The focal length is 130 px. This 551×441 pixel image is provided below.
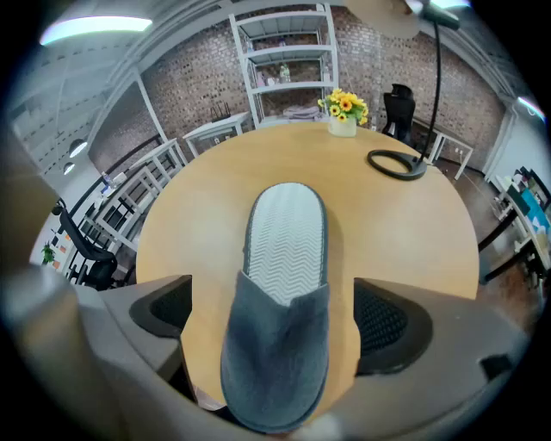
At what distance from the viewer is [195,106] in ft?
5.887

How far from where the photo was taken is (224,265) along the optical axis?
18.5cm

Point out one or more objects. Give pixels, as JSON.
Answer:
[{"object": "slipper", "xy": [280, 301]}]

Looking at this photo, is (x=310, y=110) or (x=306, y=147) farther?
(x=310, y=110)

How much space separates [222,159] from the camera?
0.461 meters

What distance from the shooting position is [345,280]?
144 millimetres

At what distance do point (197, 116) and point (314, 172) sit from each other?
297.3 centimetres

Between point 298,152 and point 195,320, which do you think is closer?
point 195,320

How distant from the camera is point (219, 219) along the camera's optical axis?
0.252m

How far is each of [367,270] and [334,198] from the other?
0.142 m

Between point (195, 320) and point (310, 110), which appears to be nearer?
point (195, 320)

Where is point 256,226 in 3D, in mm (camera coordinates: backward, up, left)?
(-185, -13, 25)

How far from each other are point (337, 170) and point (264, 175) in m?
0.188

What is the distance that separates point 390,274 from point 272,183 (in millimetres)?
279

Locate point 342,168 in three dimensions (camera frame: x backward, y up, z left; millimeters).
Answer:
(-301, 128, -176)

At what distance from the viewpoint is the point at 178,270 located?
0.615 ft

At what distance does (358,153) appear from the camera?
0.345 m

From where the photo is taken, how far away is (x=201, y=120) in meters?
2.015
